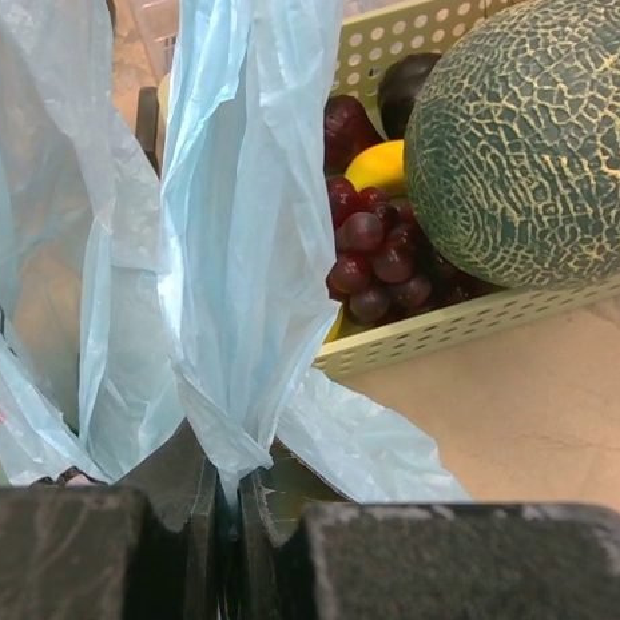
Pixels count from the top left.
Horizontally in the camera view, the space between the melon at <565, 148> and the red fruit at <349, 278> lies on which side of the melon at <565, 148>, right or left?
left
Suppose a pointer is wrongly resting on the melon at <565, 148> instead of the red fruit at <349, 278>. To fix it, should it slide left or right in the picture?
left
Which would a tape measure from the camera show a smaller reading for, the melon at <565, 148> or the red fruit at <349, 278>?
the melon
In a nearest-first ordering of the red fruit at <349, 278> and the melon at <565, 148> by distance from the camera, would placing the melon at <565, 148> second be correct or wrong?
wrong
